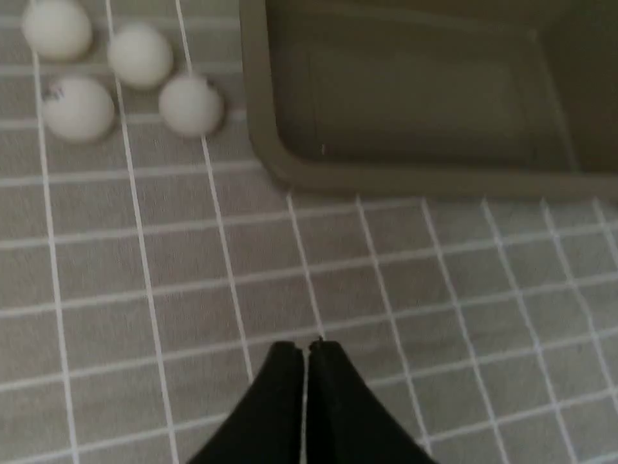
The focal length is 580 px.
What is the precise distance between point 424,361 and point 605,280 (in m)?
0.164

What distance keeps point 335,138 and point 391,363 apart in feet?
0.510

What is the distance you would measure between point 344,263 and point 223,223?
80mm

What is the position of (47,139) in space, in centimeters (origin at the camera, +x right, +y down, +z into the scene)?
(-15.4, -5.5, 34.2)

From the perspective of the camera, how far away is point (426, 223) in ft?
1.300

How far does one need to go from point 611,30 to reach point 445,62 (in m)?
0.119

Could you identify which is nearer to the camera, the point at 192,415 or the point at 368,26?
the point at 192,415

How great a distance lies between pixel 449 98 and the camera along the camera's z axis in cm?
44.6

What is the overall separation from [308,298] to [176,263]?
8.2 cm

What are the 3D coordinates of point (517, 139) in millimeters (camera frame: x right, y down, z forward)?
(159, -71, 451)

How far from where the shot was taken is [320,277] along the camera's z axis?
35.9cm

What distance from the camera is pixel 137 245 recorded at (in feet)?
1.092

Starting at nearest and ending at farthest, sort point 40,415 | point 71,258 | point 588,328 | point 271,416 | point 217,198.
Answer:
point 271,416 < point 40,415 < point 71,258 < point 217,198 < point 588,328

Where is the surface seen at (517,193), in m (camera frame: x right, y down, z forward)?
(0.113, -0.021, 0.319)

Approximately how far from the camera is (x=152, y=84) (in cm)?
36.6

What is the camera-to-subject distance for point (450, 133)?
43.2 centimetres

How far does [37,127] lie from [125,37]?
0.075m

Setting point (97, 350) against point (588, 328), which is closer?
point (97, 350)

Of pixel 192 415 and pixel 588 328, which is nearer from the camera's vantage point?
pixel 192 415

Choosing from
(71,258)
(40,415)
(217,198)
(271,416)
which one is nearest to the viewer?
(271,416)

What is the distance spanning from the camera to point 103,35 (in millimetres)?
382

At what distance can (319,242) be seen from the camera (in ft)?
1.205

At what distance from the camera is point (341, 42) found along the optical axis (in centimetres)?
43.5
